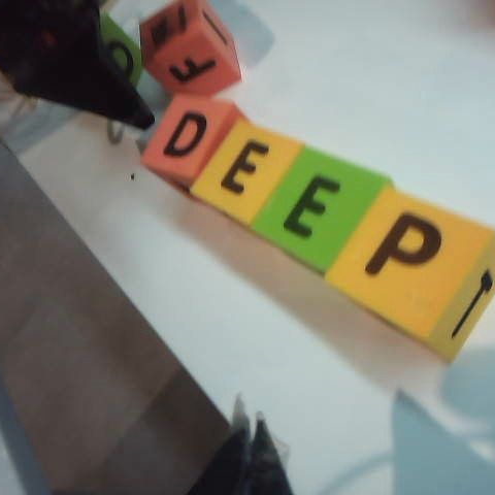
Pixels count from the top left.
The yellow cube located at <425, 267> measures 63 mm across.
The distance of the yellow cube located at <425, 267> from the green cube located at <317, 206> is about 59 mm.
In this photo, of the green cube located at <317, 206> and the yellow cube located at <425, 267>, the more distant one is the green cube.
